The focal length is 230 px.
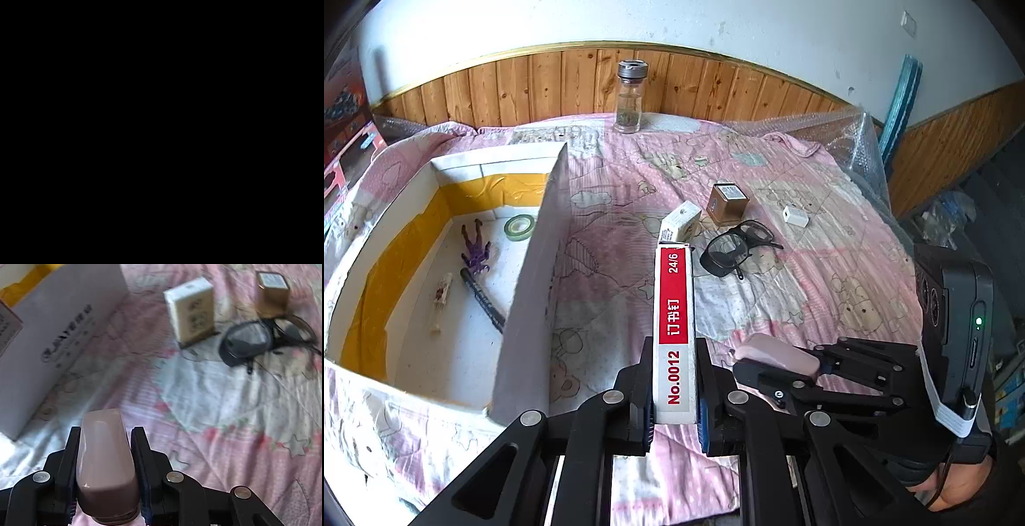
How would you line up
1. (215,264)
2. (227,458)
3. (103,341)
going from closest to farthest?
(227,458) → (103,341) → (215,264)

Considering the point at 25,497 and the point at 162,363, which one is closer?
the point at 25,497

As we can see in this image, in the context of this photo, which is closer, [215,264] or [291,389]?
[291,389]

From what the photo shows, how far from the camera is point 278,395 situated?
22.4cm

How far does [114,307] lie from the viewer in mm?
345

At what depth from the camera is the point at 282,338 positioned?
0.839 feet

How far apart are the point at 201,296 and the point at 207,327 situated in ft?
0.162

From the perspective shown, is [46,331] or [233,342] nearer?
[46,331]

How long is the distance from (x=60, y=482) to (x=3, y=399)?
0.627 feet

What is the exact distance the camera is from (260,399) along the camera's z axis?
22.6 centimetres

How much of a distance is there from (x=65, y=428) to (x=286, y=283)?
0.344 m

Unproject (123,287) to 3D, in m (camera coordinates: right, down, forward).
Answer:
(-0.058, -0.184, 0.355)

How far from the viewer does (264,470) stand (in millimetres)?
187

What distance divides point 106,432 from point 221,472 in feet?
0.443

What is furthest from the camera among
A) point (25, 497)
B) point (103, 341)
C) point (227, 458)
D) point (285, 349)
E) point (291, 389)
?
point (103, 341)

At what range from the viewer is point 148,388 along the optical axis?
255 mm

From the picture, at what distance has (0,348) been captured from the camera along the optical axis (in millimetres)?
96

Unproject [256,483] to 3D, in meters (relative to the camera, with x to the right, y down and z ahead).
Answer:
(0.090, 0.079, 0.182)

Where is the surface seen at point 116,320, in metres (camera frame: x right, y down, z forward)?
(-0.066, -0.115, 0.332)

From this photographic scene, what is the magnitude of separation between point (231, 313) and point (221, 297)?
4.2cm

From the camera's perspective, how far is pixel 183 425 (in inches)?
8.83

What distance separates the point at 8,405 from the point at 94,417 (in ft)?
0.569

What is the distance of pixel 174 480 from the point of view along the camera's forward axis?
0.270 ft
